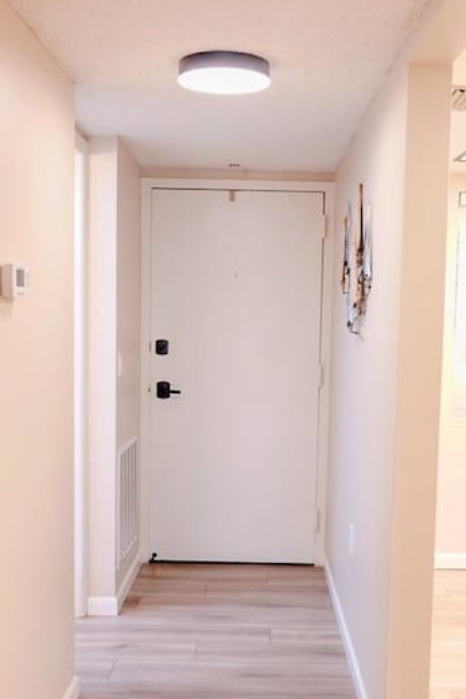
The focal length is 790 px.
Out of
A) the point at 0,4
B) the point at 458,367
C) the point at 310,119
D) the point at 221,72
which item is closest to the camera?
the point at 0,4

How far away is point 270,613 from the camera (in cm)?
381

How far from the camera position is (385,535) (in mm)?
2455

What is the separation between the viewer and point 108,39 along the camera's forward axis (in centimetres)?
239

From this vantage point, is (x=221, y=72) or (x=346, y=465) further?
(x=346, y=465)

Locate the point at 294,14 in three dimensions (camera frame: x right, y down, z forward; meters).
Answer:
(0.16, -0.89, 2.15)

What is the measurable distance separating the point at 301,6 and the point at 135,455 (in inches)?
111

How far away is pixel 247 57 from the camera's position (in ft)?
8.11

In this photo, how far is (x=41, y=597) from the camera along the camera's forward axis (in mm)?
2445

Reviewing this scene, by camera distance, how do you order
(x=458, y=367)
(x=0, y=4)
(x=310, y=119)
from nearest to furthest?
(x=0, y=4)
(x=310, y=119)
(x=458, y=367)

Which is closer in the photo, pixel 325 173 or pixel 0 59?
pixel 0 59

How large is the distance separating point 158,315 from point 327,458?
4.19 feet

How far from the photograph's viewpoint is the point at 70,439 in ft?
9.43

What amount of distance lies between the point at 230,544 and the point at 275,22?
10.3 ft

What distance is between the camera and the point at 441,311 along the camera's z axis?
2.33 m

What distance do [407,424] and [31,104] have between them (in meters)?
1.45

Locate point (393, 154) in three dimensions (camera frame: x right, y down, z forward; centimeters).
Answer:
(51, -62, 253)

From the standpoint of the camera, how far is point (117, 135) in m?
3.71

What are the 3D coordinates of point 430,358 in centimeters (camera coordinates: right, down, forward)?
(59, 3, 234)

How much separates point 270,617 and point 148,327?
1774 mm

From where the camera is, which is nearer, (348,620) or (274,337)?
(348,620)

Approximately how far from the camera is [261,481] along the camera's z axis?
456 cm

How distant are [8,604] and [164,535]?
251cm
